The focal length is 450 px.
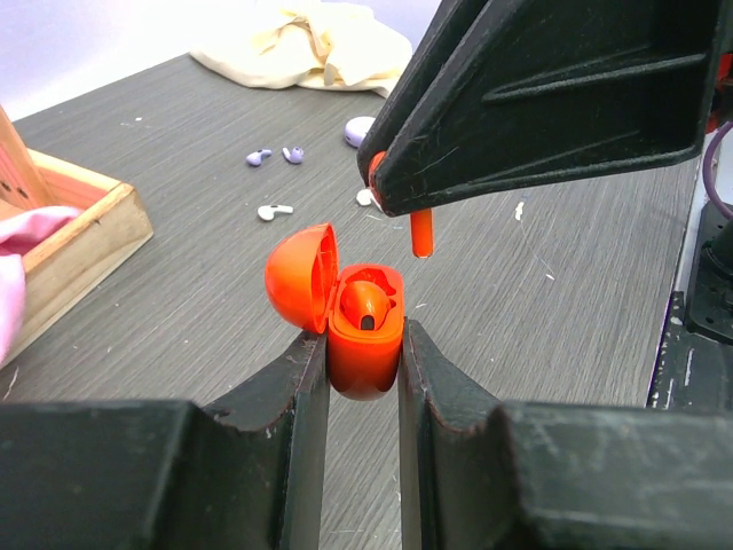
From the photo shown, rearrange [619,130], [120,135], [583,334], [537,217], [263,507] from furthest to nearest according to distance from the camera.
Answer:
[120,135] > [537,217] > [583,334] > [619,130] > [263,507]

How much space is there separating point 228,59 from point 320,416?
0.622 metres

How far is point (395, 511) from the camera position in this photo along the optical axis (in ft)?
0.851

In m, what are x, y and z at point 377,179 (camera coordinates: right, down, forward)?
(0.003, -0.025, 0.116)

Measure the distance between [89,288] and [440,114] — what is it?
1.140 ft

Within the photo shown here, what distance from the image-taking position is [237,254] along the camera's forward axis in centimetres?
39.3

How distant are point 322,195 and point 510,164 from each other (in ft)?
1.166

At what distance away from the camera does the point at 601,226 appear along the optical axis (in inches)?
17.63

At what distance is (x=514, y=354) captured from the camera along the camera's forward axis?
338 millimetres

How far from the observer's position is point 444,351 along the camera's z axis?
337 mm

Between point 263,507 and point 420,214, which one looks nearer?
point 263,507

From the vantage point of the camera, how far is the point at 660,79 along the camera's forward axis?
0.341 ft

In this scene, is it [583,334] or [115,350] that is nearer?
[115,350]

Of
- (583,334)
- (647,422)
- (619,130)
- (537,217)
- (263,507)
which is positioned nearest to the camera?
(647,422)

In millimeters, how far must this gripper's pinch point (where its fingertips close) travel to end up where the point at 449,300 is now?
232

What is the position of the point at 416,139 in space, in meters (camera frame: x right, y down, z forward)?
(0.012, -0.033, 0.108)

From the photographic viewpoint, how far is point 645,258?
42.0cm

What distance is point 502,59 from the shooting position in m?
0.100

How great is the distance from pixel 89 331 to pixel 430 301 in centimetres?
26.2

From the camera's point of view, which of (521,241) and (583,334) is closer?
(583,334)

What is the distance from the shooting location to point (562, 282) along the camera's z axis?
392 mm

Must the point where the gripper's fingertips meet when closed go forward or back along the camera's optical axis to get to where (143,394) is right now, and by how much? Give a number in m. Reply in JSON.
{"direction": "forward", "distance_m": 0.150}

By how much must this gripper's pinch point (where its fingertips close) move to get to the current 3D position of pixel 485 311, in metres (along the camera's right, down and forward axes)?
(0.098, 0.011, 0.216)

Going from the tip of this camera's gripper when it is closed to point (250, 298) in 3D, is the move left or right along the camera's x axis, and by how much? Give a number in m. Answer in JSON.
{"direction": "left", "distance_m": 0.091}

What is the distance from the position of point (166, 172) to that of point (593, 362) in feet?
1.444

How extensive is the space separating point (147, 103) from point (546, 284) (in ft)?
1.707

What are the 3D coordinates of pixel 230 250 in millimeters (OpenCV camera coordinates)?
(-120, -23, 396)
